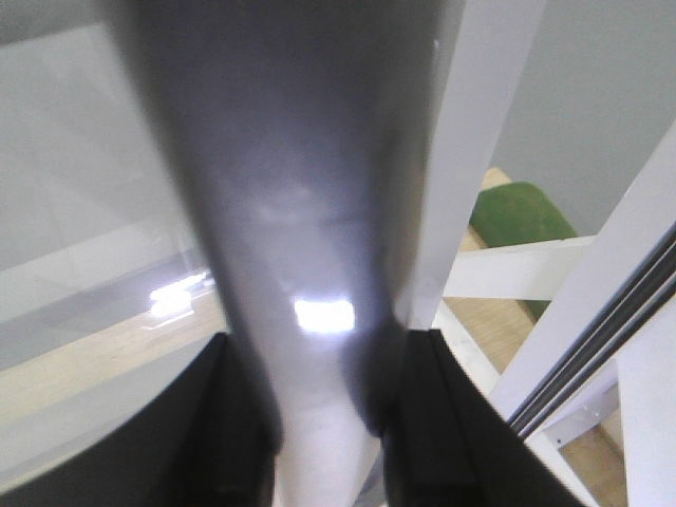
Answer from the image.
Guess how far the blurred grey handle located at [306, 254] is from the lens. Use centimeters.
It's 7.0 cm away.
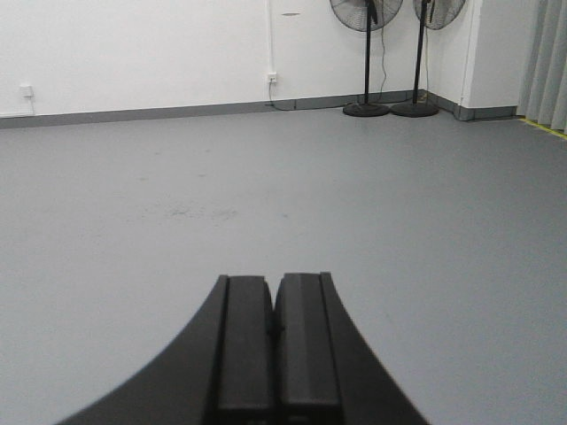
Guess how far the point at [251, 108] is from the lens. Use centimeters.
It's 392.5 cm away.
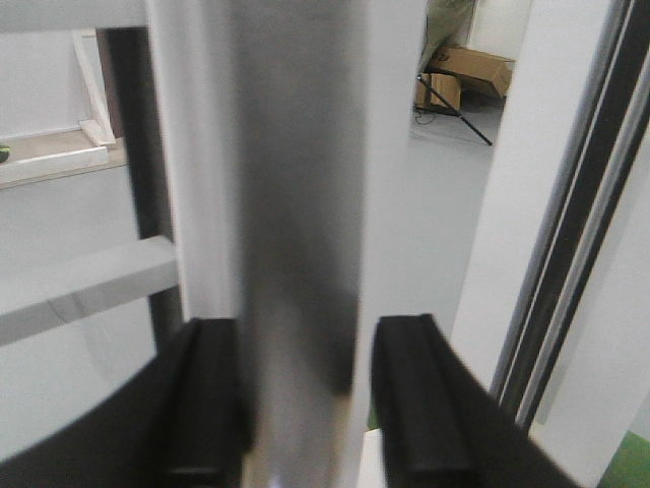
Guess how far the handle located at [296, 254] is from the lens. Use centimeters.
It's 9.9 cm away.
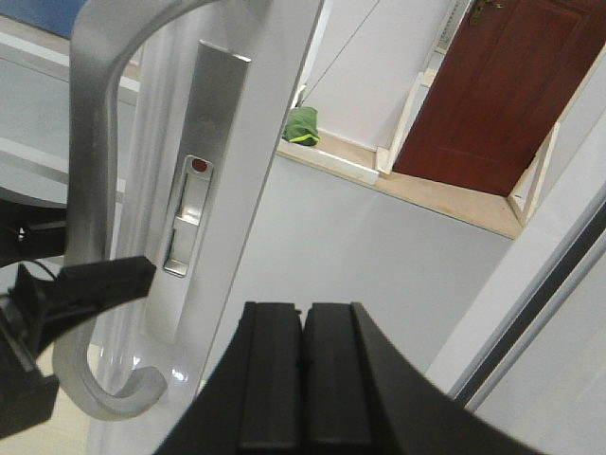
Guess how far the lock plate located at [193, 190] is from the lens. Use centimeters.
It's 29.1 cm away.
